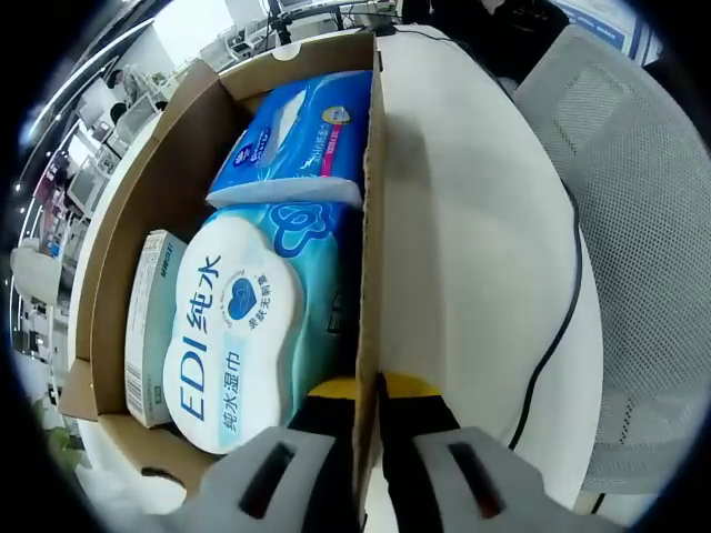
Input: Depth to point (253,91), please.
1: 6 inches
2: 3 inches
Output: 1
Input: Depth to point (316,120), please.
1: 20 inches
2: 9 inches
3: 2 inches
4: 4 inches
Output: 4
Input: Depth to point (410,354), please.
1: 22 inches
2: 5 inches
3: 13 inches
4: 8 inches
Output: 2
Input: Depth to point (559,245), please.
1: 9 inches
2: 17 inches
3: 33 inches
4: 5 inches
Output: 4
Input: Depth to point (492,227), please.
1: 5 inches
2: 4 inches
Output: 1
Input: Depth to point (268,112), please.
1: 10 inches
2: 5 inches
Output: 2
Input: distance from point (316,120) to point (567,252)?
1: 4 inches
2: 1 inch
3: 7 inches
4: 2 inches
Output: 3
Input: Compute the norm of the vector from point (559,245) to point (268,112).
1: 18 inches
2: 9 inches
Output: 2
